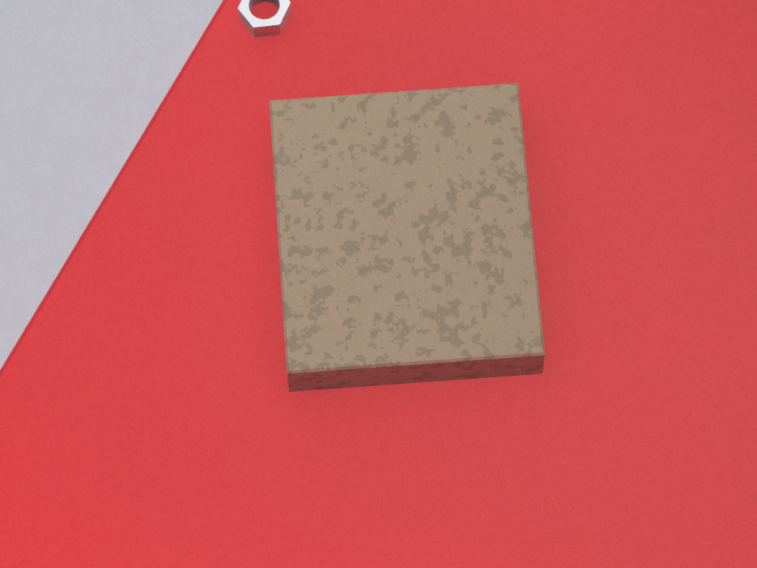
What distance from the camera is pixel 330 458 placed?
941 mm

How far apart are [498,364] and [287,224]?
0.278 feet

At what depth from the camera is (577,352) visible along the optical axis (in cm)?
95.3

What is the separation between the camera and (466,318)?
3.070 feet

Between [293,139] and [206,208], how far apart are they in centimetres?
4.1

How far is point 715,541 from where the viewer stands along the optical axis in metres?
0.930

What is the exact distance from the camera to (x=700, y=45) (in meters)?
0.992

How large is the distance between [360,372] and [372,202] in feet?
0.193

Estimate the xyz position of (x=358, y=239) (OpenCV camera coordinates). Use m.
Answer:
(-0.007, -0.015, 0.946)

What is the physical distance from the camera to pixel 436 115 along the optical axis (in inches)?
37.85

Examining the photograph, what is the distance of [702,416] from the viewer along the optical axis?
0.945 metres

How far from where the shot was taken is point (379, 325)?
3.068 ft

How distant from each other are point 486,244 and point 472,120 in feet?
0.149

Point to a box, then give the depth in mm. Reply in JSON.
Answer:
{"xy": [405, 238], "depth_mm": 946}

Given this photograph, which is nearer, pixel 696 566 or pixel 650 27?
pixel 696 566

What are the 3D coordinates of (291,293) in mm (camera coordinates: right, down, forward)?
(-29, 3, 939)
